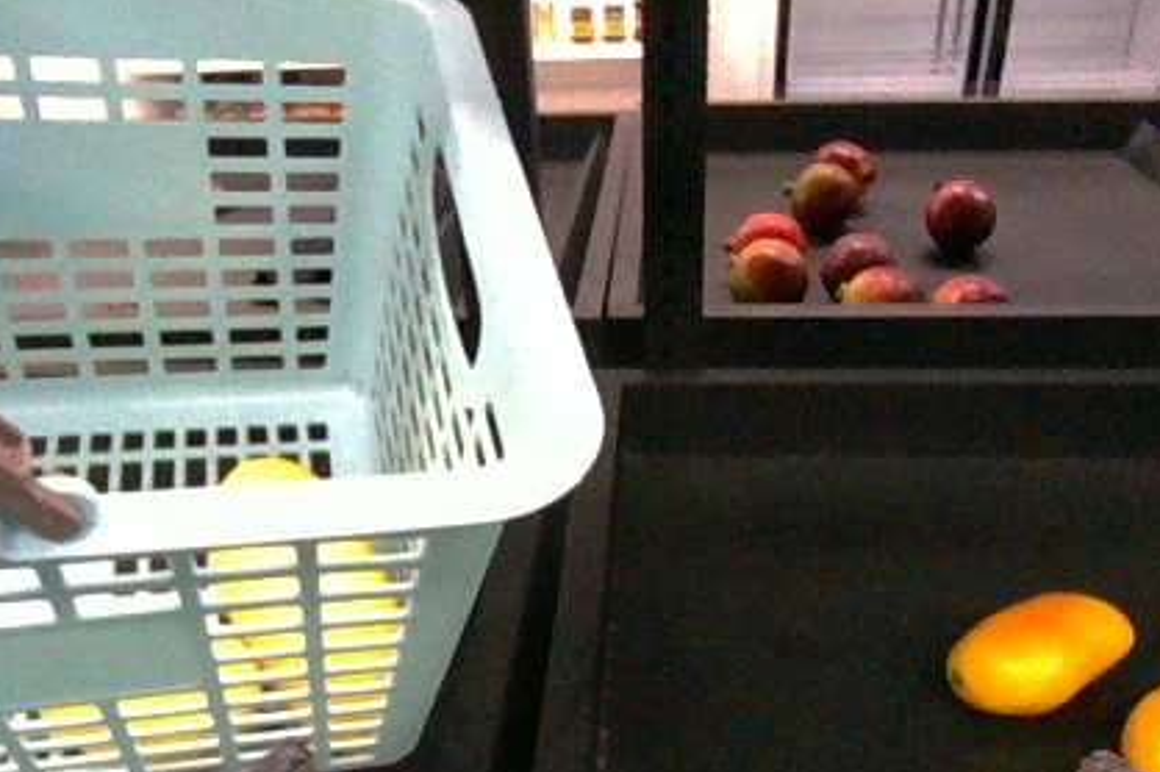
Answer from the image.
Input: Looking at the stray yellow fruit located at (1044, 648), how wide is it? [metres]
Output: I'd say 0.061 m.
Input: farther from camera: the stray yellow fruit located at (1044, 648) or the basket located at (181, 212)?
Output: The stray yellow fruit is further.
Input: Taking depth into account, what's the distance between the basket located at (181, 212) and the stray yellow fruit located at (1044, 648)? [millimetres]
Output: Around 504 mm.
